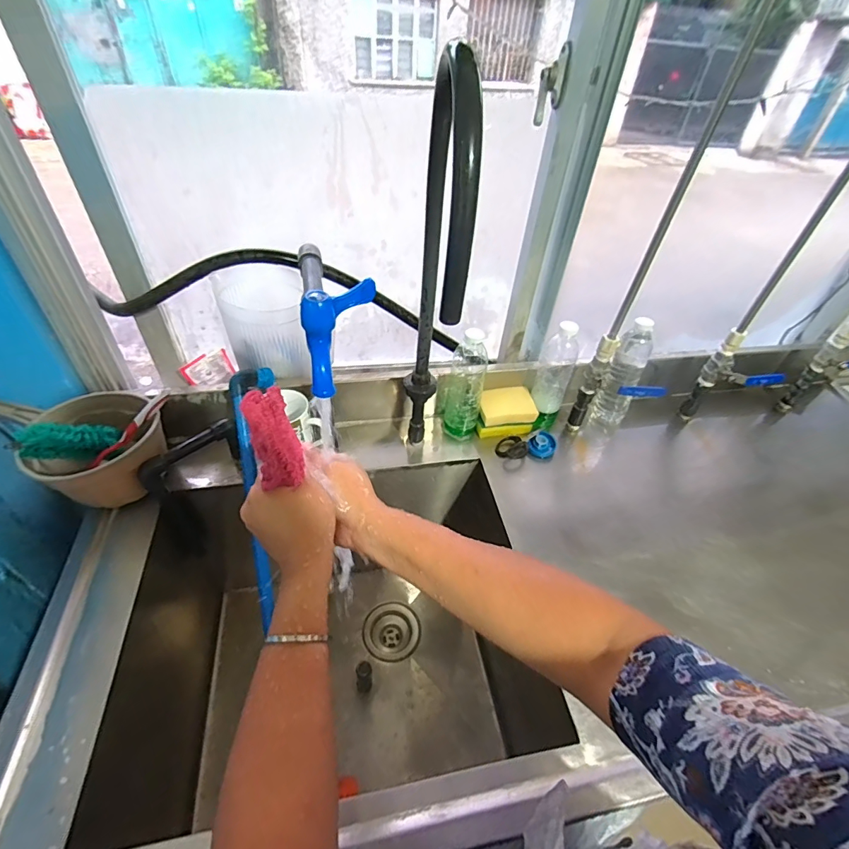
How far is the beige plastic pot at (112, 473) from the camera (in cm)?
66.3
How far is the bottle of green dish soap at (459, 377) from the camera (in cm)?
76.9
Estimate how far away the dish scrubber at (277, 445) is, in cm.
37.0
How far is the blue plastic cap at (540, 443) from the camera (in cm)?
80.2
